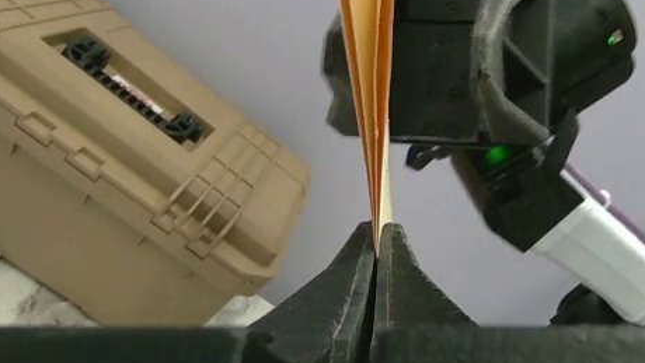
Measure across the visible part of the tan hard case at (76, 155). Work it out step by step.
Physical span ≈ 27.2 cm
Edges: (0, 251), (161, 51)
Apparent span = √((161 - 0)² + (251 - 51)²) = 257 px
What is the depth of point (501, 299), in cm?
85.9
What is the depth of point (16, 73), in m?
0.47
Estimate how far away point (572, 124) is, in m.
0.34
